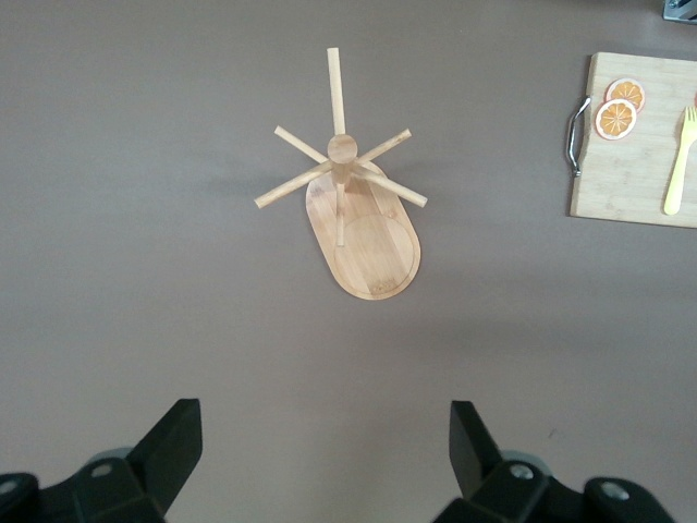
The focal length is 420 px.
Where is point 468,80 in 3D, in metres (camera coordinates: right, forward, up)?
(0.172, 0.618, 0.274)

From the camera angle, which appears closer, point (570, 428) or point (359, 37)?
point (359, 37)

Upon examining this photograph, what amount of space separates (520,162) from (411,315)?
0.28 m

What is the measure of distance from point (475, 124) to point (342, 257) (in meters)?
0.28

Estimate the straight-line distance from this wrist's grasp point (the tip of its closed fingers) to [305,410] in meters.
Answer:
0.53

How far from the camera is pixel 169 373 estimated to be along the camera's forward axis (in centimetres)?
64.6

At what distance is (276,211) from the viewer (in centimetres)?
62.8

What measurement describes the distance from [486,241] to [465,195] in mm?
77

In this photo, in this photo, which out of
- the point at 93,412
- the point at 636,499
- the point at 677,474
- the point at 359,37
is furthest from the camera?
the point at 677,474

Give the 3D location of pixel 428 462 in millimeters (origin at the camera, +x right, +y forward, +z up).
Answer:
(124, 677, -316)

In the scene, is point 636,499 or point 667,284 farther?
point 667,284

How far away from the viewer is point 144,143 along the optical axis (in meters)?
0.61

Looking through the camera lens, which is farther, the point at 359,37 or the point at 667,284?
the point at 667,284

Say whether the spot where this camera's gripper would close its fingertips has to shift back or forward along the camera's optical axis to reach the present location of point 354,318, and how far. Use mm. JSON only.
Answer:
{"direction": "forward", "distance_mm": 484}

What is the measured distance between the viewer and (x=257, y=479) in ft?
2.20

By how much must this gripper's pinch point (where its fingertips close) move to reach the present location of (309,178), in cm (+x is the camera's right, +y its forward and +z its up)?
(-2.8, 21.8, 14.2)

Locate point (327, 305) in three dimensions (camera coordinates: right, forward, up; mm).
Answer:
(-37, 644, -60)

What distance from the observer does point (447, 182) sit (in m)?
0.63

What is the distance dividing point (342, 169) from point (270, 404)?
0.43m

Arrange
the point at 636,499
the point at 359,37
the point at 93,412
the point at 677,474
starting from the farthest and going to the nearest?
the point at 677,474 → the point at 93,412 → the point at 359,37 → the point at 636,499

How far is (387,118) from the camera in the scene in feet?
2.03

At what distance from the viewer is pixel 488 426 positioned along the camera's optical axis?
2.212 ft

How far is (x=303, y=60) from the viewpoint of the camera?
607mm

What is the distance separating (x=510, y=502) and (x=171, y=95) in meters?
0.66

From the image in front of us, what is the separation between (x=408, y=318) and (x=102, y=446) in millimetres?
517

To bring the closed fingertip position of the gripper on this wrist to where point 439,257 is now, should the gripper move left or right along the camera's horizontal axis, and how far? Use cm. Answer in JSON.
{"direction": "right", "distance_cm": 14.4}

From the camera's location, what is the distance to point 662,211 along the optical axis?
2.076ft
